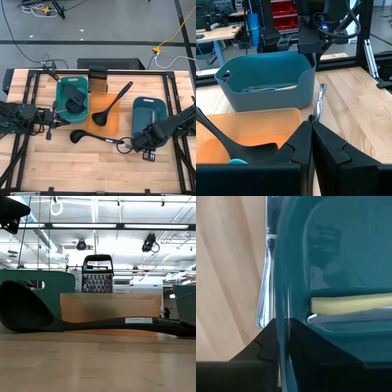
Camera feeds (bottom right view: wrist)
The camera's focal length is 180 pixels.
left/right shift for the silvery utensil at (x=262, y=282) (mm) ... left: 18
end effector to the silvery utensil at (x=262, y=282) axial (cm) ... 8.7
